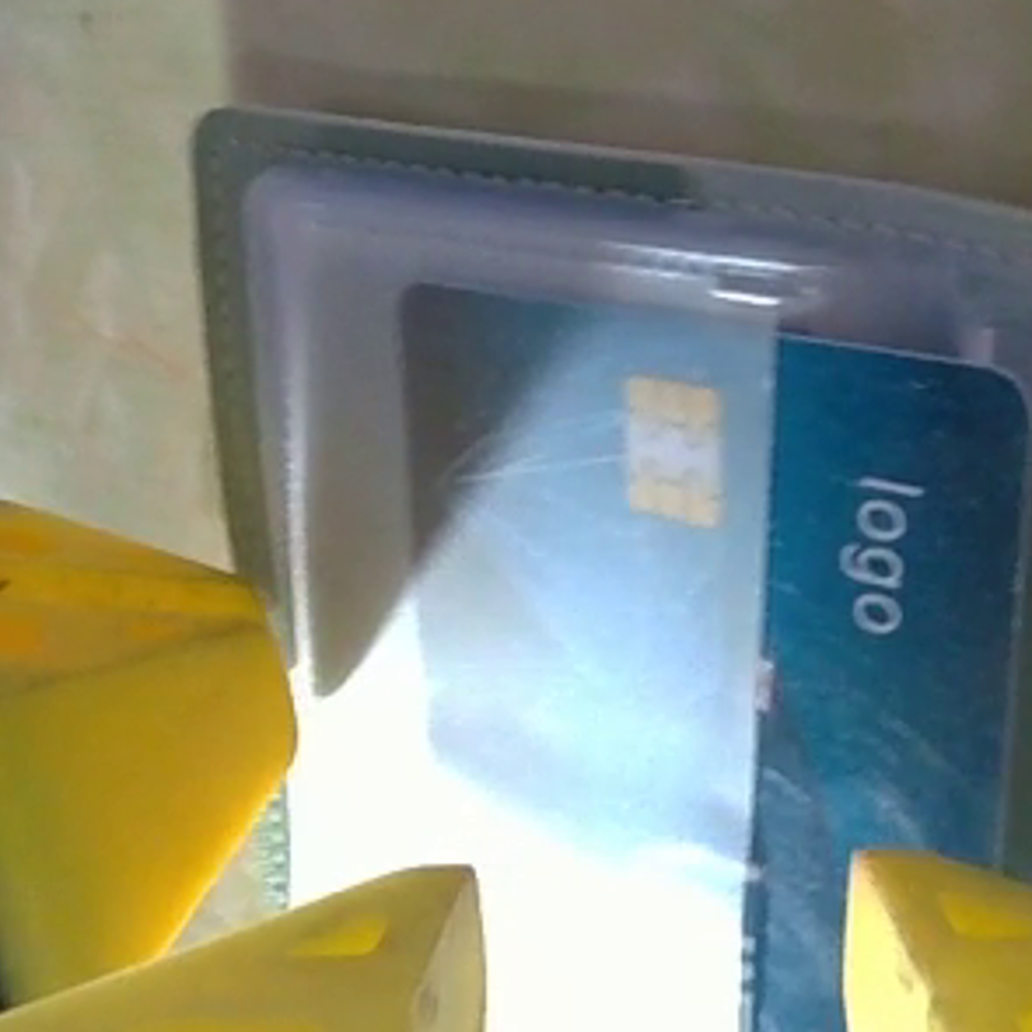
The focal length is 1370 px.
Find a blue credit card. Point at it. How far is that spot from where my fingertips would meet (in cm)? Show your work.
Where the fingertips would meet: at (665, 923), depth ≈ 9.3 cm
Blue credit card: at (897, 467), depth ≈ 9.2 cm
Ahead = object depth - fingertip depth = 9.2 - 9.3 = -0.1 cm
Right of the fingertips ≈ 1.6 cm
Down from the fingertips ≈ -3.1 cm
Distance = √(ahead² + right² + down²) = √((-0.1)² + 1.6² + (-3.1)²) = 3.5 cm
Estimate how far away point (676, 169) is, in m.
0.11
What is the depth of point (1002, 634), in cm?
9.1
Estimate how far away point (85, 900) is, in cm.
10.8
